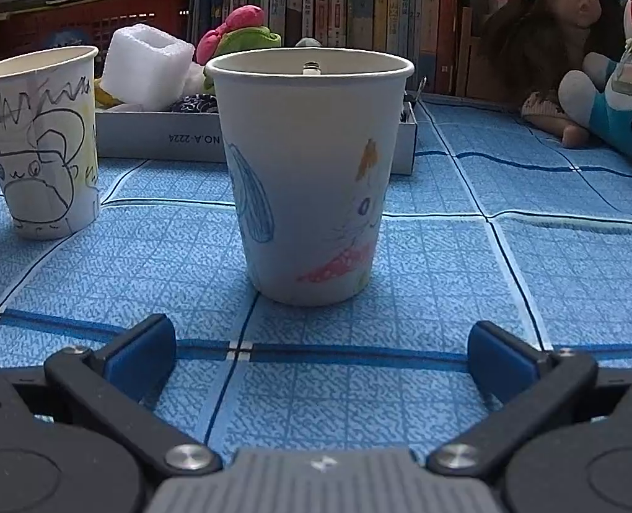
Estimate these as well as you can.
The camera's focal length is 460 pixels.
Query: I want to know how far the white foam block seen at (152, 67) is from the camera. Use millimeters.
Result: 314
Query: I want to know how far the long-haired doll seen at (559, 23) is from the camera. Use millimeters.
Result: 421
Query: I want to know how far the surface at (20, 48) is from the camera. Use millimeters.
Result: 555
